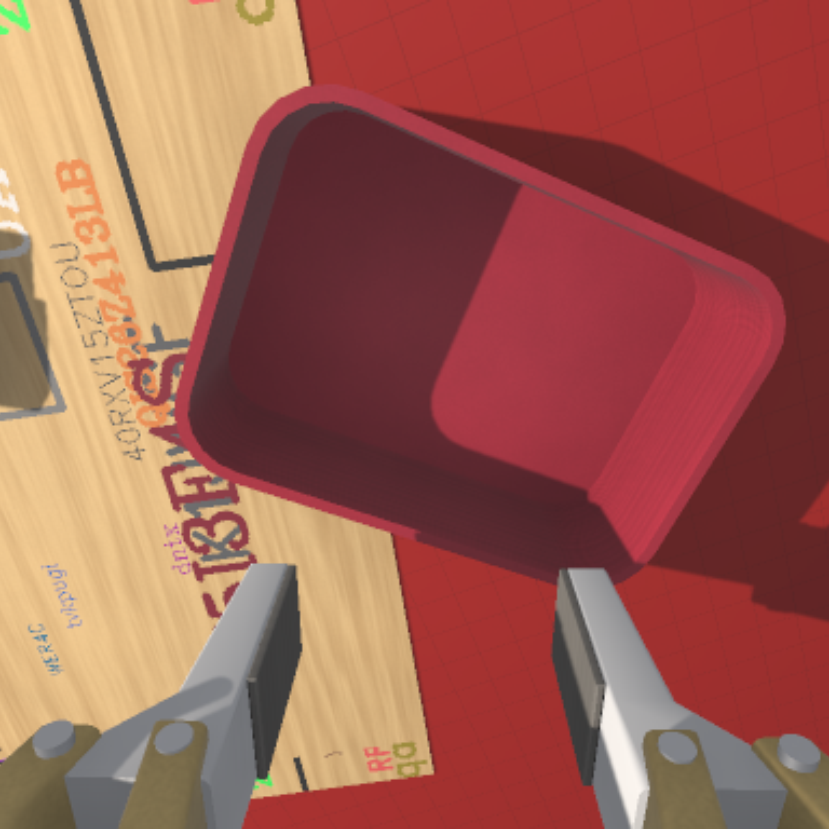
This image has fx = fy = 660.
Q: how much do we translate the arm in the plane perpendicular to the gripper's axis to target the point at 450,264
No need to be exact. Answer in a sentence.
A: Slide 0 inches right and 2 inches up.
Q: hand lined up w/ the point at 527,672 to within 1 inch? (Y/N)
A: N
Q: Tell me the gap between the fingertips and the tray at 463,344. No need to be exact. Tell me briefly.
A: Looks like 3 inches.
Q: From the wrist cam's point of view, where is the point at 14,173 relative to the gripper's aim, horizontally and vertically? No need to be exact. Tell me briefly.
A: About 4 inches left and 3 inches up.
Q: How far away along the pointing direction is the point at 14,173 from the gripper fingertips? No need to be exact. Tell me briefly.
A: Roughly 2 inches.
